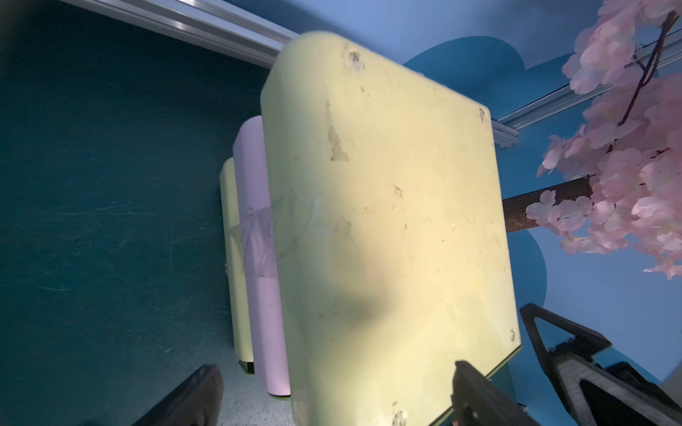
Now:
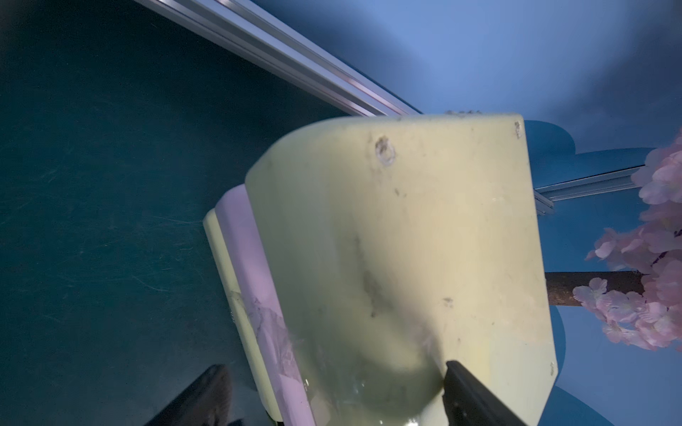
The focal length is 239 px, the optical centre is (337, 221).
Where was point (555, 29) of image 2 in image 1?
out of view
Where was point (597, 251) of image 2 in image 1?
[544, 163]
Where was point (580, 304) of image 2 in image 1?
[535, 223]
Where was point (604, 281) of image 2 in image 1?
[553, 192]
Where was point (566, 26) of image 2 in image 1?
out of view
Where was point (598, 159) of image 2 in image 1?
[551, 72]
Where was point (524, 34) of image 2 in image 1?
out of view
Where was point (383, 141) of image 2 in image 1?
moved
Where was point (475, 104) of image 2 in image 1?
[400, 30]
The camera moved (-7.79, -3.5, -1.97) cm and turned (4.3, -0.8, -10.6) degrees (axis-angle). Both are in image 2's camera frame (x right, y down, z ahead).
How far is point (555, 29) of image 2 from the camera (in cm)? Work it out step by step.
In image 1: out of view, so can't triangulate
Depth: about 25.9 cm
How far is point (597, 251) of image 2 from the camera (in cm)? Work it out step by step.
In image 1: (544, 163)
Lens distortion: small
With the camera's turn undone = (544, 163) rotated by (-4.3, 0.8, 10.6) degrees = (553, 220)
Shift in x = 553 - 597 = -44 px
Pixels from centre = 553 - 337 = 216 px
Depth = (focal length * move right - pixels from centre * move ahead) / shift = (239 * (-7.79) - 216 * (-1.97)) / (-44) = (-1861.81 - (-425.52)) / (-44) = -1436.29 / (-44) = 32.6 cm
